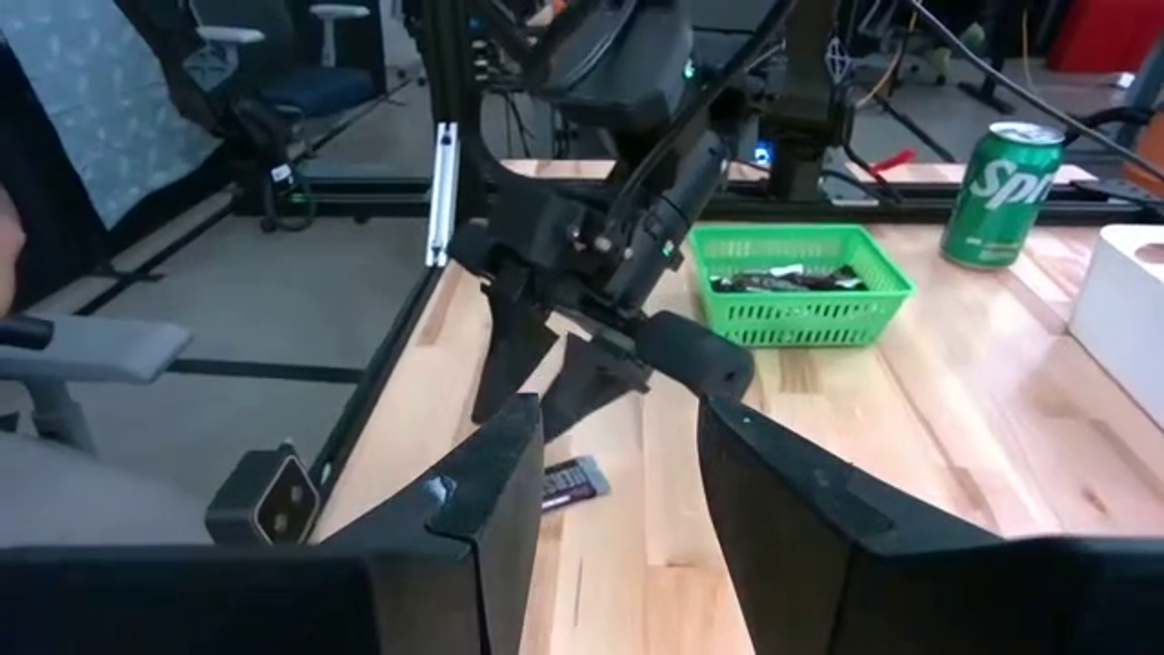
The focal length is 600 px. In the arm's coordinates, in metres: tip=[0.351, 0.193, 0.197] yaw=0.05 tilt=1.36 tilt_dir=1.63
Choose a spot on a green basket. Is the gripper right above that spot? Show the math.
Green basket: at (786, 319)
Going straight down, the gripper lands: below the picture
Offset right in the picture ≈ 0.137 m
Offset up in the picture ≈ 0.288 m
Picture right, in the arm's axes = (cos(yaw), sin(yaw)) = (cos(0.05), sin(0.05)) = (0.999, 0.050)
Picture up, in the arm's axes = (-sin(yaw), cos(yaw)) = (-0.050, 0.999)
Move = offset right * picture right + offset up * picture up = 0.137 * (0.999, 0.050) + 0.288 * (-0.050, 0.999) = (0.122, 0.295) m
Target = tip + move = (0.351, 0.193) + (0.122, 0.295) = (0.473, 0.488) m
Distance to move = sqrt(0.122^2 + 0.295^2) = 0.319 m
Lined up (within 0.02 m)? 0.319 >= 0.02, so no
